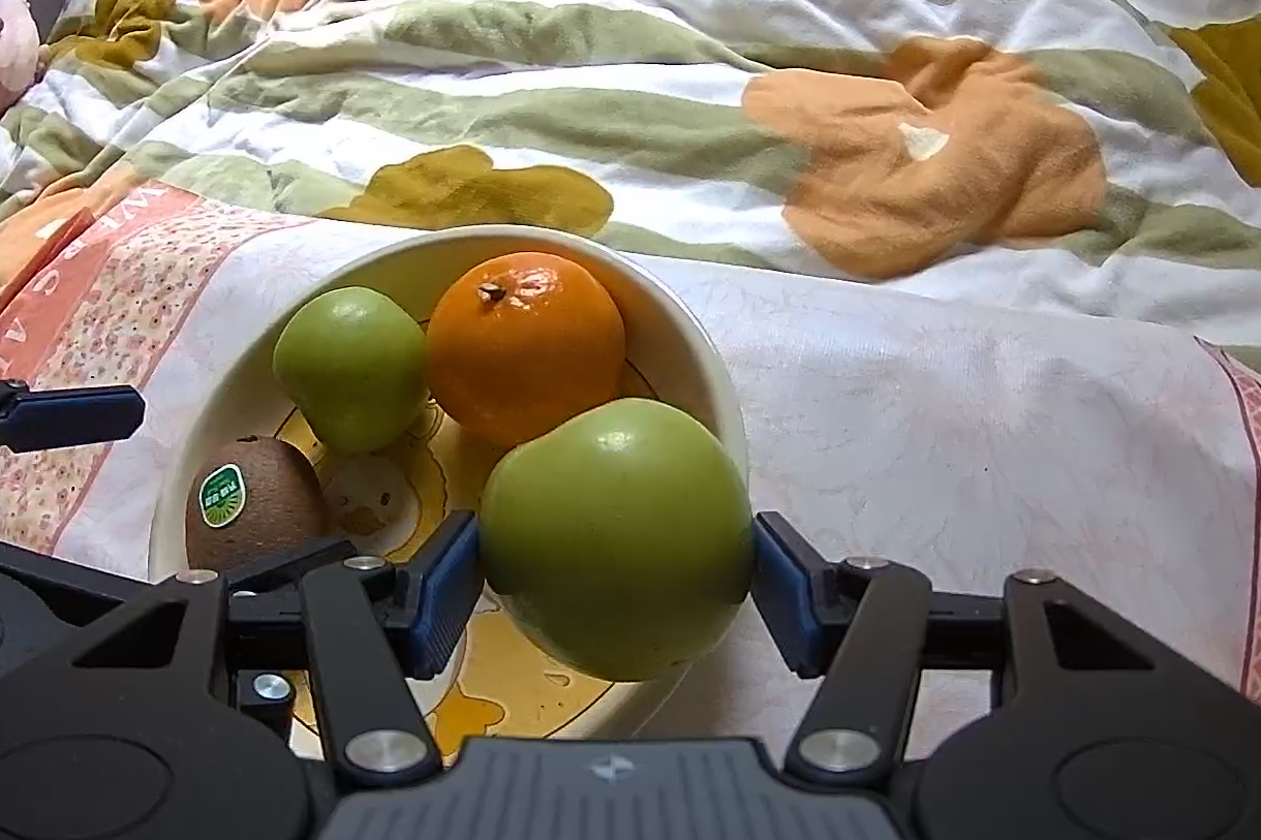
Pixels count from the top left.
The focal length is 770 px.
Prompt: In the camera image, which way does the gripper travel when it goes straight from the green apple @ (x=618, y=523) over to the kiwi: right or left?
Response: left

Prompt: Numbering the items starting from the image's left edge, which gets number 1, the kiwi or the green apple?
Response: the kiwi

Prompt: Would tapping the patterned cloth @ (x=1020, y=66) from the right move it closer to the middle of the image?
Response: yes

